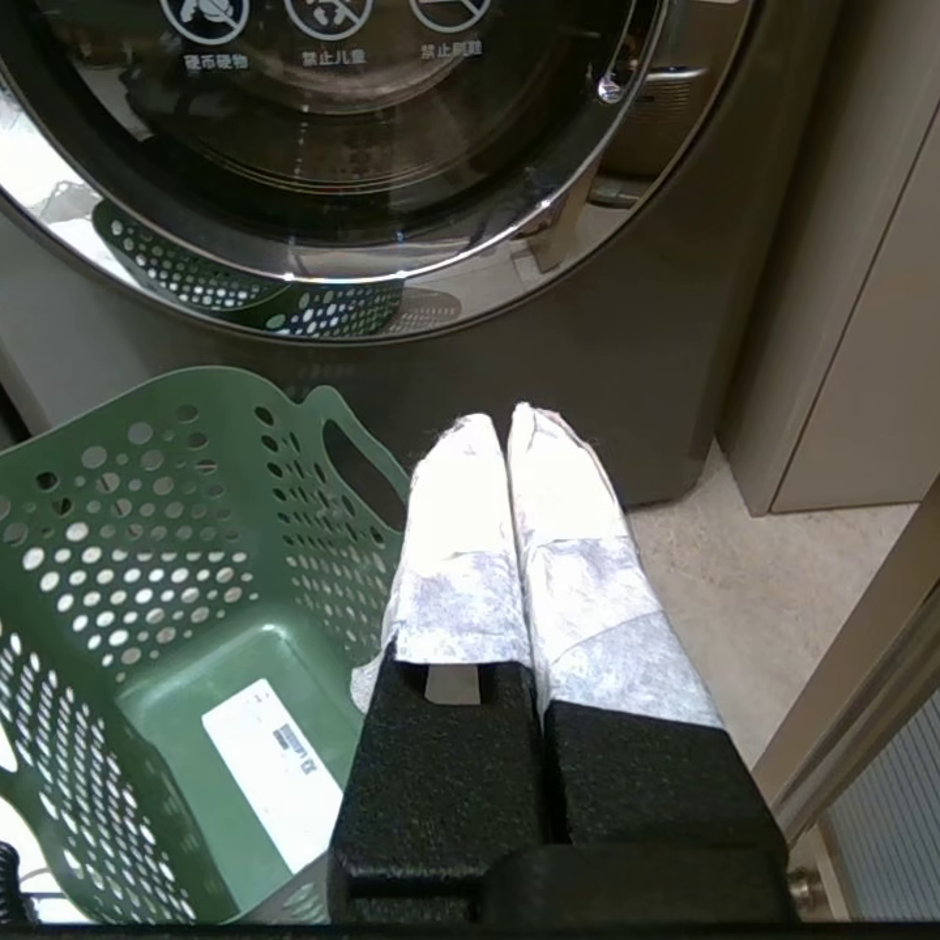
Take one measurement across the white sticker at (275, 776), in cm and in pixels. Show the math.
Real size ≈ 6.8 cm
Endpoints: (245, 796), (315, 752)
Apparent size = √((315 − 245)² + (796 − 752)²) = 83 px
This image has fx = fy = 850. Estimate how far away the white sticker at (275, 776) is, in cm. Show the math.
Distance = focal length × real size / apparent size = 850 × 6.8 / 83 = 69.6 cm
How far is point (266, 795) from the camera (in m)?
0.72
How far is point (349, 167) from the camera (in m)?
0.56
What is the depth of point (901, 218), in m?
0.60
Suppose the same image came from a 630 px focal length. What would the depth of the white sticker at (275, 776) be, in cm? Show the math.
Distance = focal length × real size / apparent size = 630 × 6.8 / 83 = 51.6 cm
